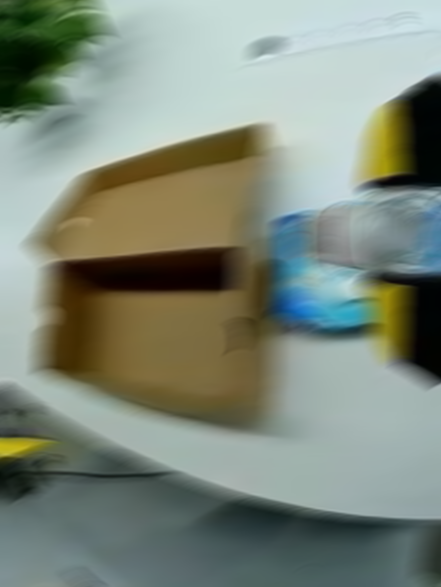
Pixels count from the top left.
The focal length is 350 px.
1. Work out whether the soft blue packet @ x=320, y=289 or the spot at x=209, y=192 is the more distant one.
My answer is the spot at x=209, y=192.
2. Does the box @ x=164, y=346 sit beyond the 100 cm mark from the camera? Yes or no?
No
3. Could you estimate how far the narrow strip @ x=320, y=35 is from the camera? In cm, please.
Looks like 36.4 cm.
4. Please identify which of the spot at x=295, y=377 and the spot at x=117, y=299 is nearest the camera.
The spot at x=295, y=377, by the look of it.
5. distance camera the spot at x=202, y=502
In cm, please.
39.3 cm, roughly.
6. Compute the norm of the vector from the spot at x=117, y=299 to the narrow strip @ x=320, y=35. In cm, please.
approx 47.8 cm
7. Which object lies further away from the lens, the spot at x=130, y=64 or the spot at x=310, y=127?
It would be the spot at x=130, y=64.
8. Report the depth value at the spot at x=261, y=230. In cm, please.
Maybe 38.5 cm.
